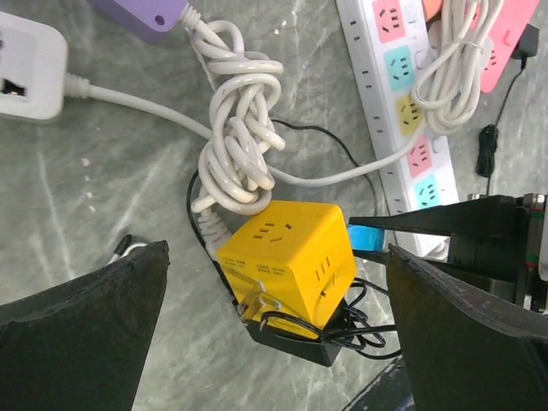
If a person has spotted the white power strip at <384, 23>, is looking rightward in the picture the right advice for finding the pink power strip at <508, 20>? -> Yes
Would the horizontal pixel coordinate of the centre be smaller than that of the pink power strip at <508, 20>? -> Yes
